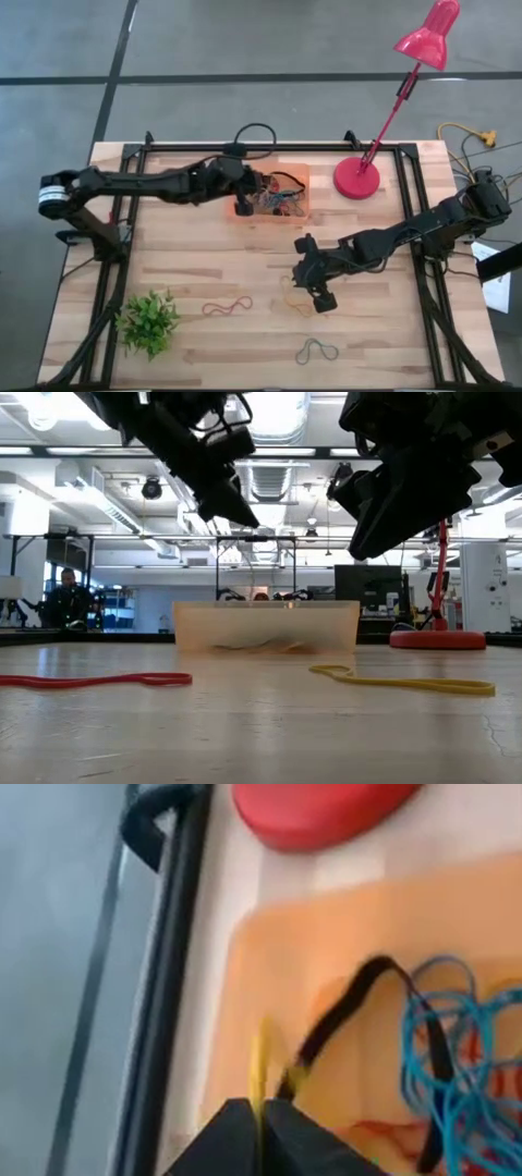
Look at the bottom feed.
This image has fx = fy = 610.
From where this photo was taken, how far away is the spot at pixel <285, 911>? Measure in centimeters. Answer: 38.4 cm
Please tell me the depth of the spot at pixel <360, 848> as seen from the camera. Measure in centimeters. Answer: 37.7 cm
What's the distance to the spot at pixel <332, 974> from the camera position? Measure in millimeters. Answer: 348 mm
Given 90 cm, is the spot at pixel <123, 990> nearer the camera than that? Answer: No
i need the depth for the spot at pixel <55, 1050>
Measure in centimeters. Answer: 187.5 cm
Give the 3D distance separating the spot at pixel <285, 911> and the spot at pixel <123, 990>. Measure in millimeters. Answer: 1498 mm
